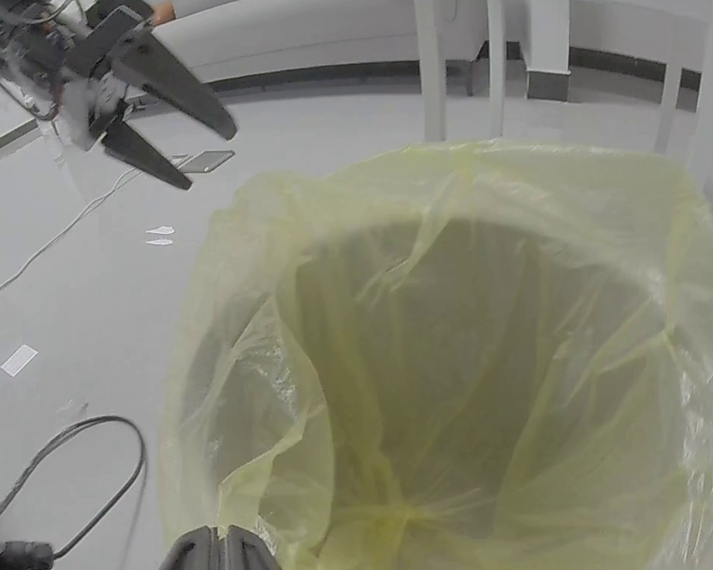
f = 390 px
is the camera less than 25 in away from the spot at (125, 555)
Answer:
yep
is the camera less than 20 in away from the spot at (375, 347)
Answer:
yep
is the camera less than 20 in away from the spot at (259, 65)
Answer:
nope
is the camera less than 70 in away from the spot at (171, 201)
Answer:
yep
